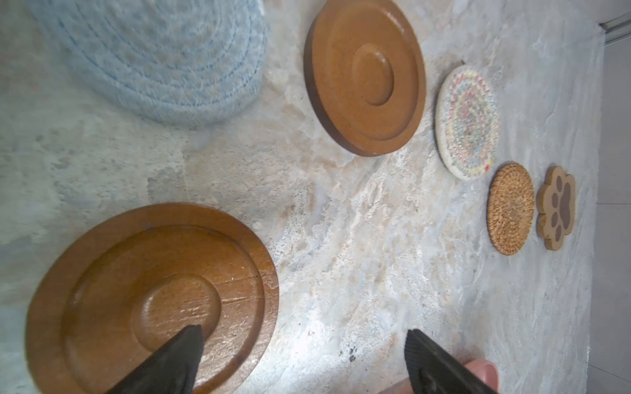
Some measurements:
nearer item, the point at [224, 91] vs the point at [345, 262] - the point at [224, 91]
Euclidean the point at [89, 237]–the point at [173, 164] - 1.9 inches
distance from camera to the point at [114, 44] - 4.0 inches
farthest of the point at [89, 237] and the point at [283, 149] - the point at [283, 149]
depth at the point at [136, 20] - 4.2 inches
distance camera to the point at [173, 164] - 4.7 inches
